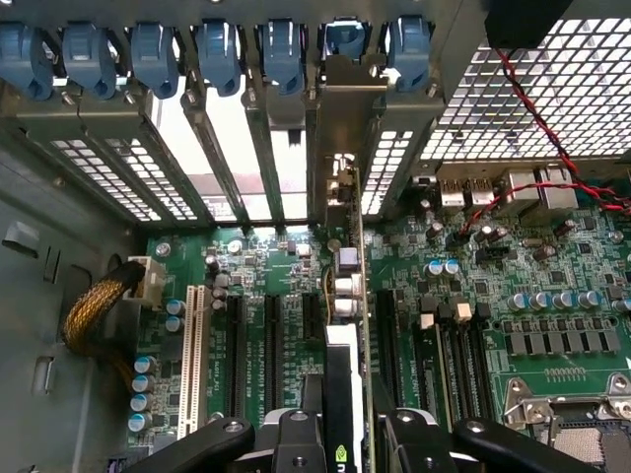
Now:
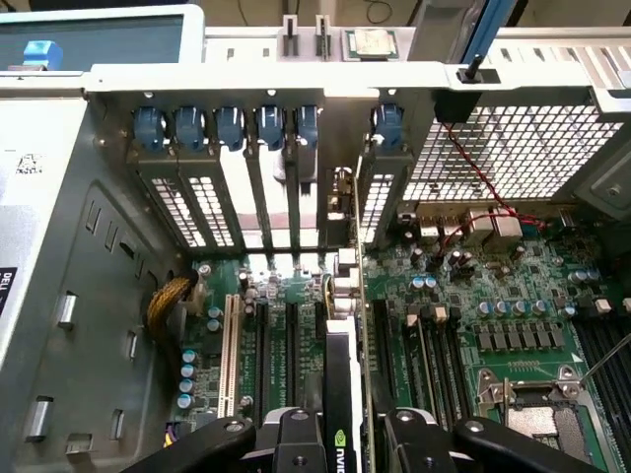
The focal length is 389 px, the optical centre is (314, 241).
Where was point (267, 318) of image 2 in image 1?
[241, 315]
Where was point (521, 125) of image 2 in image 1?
[616, 51]
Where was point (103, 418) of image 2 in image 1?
out of view
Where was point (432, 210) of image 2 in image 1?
[458, 172]
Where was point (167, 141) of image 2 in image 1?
[60, 81]
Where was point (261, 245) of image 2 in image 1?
[234, 218]
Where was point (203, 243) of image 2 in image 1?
[157, 217]
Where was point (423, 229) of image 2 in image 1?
[445, 196]
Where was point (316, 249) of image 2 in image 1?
[306, 222]
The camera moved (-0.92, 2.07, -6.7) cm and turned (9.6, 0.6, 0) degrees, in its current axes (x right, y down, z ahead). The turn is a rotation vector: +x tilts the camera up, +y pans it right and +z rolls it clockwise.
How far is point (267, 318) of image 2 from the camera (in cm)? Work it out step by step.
In image 1: (241, 315)
Lens distortion: small
Without the rotation = (241, 315) rotated by (-9.6, -0.6, 0) degrees = (233, 386)
Disparity in y = 386 - 318 = 68 px
Pixels from centre = 386 - 241 = 145 px
Depth = (focal length * move down - pixels from centre * move ahead) / disparity = (389 * 2.07 - 145 * (-6.7)) / 68 = (805.23 - (-971.5)) / 68 = 1776.73 / 68 = 26.1 cm
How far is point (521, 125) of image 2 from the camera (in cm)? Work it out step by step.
In image 1: (616, 51)
Lens distortion: small
Without the rotation = (616, 51) rotated by (-9.6, -0.6, 0) degrees = (591, 127)
Disparity in x = 591 - 521 = 70 px
Pixels from centre = 591 - 314 = 277 px
Depth = (focal length * move right - pixels from centre * move ahead) / disparity = (389 * (-0.92) - 277 * (-6.7)) / 70 = (-357.88 - (-1855.9)) / 70 = 1498.02 / 70 = 21.4 cm
